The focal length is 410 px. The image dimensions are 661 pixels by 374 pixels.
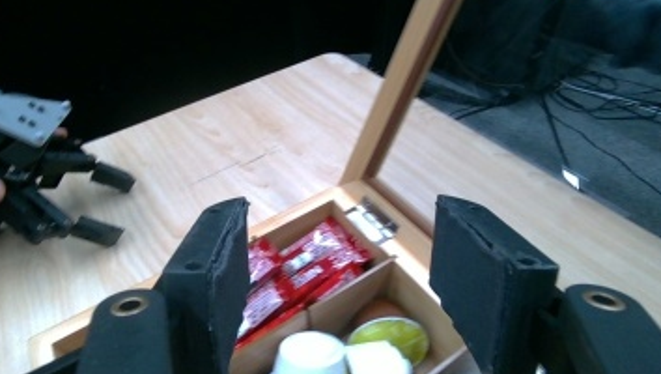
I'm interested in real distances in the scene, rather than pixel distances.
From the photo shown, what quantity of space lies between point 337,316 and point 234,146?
0.277 m

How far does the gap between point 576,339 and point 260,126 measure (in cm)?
47.2

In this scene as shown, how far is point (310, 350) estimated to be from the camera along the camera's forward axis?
0.226 m

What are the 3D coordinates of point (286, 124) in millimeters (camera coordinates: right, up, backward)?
(-55, 78, -508)

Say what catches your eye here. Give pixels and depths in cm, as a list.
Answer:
- sachets [295, 262]: 29.3 cm

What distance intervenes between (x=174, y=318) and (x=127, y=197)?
0.398 meters

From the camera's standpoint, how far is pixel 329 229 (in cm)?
31.3

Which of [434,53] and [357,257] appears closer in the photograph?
[434,53]

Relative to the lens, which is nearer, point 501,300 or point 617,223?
point 501,300

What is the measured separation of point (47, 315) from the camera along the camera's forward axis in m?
0.321

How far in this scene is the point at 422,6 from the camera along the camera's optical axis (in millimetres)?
261

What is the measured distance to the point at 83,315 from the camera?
0.240 m

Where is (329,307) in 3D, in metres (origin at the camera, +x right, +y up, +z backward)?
(-0.001, -0.076, -0.255)

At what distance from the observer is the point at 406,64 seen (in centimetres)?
27.2

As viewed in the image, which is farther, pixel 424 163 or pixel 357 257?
pixel 424 163

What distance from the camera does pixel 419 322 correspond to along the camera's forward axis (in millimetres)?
270

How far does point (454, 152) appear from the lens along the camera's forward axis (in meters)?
0.466
